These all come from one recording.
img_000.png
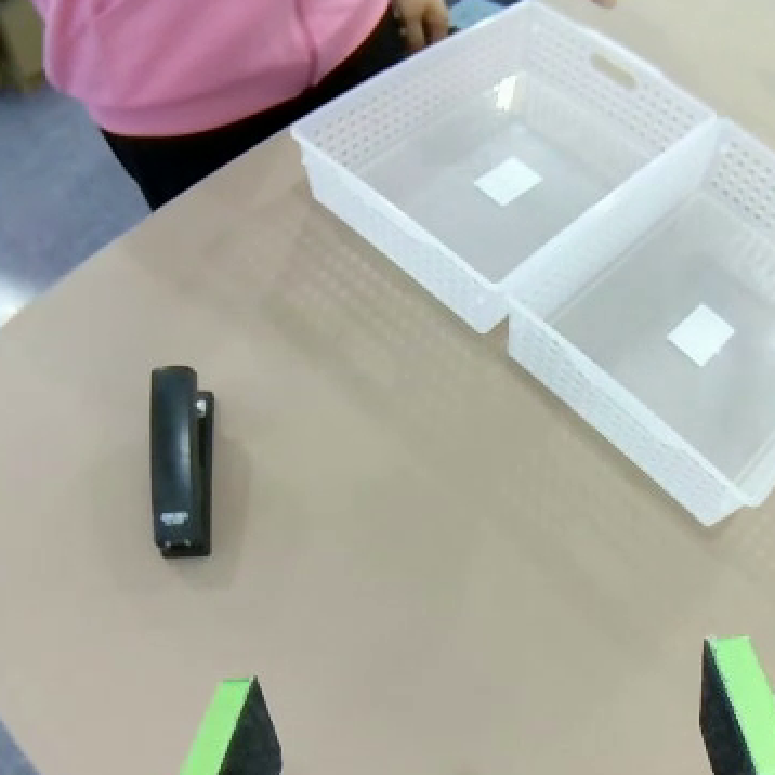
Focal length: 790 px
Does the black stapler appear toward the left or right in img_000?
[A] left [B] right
[A]
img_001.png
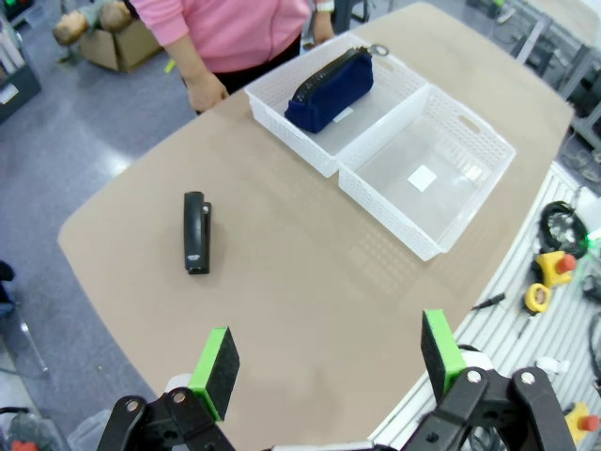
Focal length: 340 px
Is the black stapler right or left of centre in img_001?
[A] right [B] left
[B]
